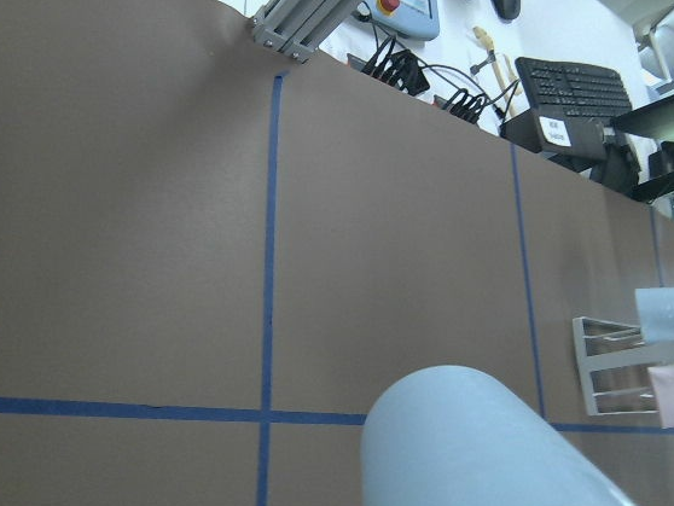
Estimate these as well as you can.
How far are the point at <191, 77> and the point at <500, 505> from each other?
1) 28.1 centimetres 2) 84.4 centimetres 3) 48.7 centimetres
3) 48.7 centimetres
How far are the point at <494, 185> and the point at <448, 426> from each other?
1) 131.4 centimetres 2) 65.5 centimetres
2) 65.5 centimetres
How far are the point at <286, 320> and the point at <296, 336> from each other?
1.7 centimetres
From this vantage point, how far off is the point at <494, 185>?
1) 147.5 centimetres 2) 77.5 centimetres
2) 77.5 centimetres
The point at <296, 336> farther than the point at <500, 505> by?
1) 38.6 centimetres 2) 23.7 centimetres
1) 38.6 centimetres
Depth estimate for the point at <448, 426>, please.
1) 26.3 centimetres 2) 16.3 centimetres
2) 16.3 centimetres
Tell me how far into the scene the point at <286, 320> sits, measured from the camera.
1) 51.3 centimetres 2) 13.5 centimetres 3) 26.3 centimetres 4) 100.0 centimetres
1) 51.3 centimetres
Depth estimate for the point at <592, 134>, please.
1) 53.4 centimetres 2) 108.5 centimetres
2) 108.5 centimetres
